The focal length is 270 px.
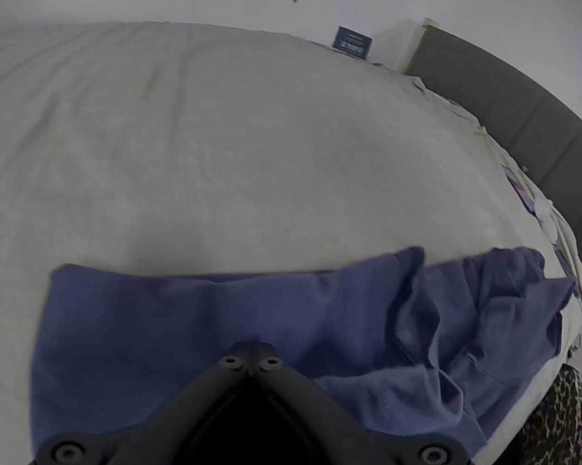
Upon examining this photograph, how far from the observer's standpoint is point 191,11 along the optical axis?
2.274 feet

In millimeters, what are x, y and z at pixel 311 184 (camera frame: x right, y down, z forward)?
(18, -41, 229)

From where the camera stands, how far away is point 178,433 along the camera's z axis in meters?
0.05

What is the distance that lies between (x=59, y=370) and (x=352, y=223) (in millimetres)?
218

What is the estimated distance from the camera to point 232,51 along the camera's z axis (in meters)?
0.44

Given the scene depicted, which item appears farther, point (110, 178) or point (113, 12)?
point (113, 12)

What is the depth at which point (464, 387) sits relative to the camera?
13.3cm

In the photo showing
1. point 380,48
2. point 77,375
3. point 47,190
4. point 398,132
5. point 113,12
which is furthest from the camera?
point 380,48

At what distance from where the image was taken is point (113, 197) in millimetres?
149

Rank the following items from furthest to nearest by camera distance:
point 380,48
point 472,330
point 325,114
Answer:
1. point 380,48
2. point 325,114
3. point 472,330

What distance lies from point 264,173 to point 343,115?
221 millimetres

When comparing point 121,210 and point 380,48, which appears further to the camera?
point 380,48

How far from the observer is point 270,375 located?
0.265 feet

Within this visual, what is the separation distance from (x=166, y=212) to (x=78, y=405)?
0.408 ft

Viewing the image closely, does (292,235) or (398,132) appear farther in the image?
(398,132)

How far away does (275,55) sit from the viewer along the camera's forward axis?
51.3 cm

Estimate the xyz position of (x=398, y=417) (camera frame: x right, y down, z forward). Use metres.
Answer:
(0.058, 0.093, 0.109)

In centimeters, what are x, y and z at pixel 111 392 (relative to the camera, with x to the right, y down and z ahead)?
(-7.5, 7.1, 8.4)

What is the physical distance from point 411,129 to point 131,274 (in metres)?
0.51

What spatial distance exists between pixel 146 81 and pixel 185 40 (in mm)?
290

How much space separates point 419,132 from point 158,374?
1.788ft

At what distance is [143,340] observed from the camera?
0.10 meters

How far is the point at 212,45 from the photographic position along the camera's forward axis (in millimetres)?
442
